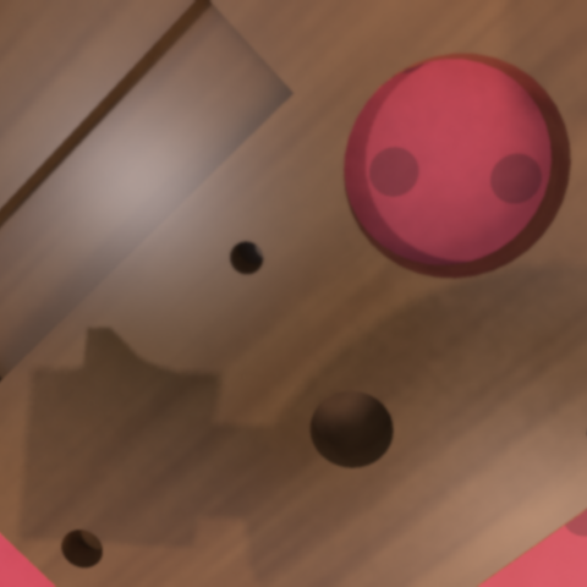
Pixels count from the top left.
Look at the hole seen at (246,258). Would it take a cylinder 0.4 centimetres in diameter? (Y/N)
Y
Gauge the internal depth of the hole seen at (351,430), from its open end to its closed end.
roughly 0.7 centimetres
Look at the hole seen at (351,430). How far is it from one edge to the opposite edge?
roughly 1.4 centimetres
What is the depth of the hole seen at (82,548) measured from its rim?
roughly 0.6 centimetres
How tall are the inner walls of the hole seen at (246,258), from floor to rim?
roughly 0.9 centimetres
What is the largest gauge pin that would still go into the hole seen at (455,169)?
roughly 3.3 centimetres
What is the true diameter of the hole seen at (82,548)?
roughly 0.8 centimetres
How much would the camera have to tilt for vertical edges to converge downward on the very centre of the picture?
roughly 14 degrees
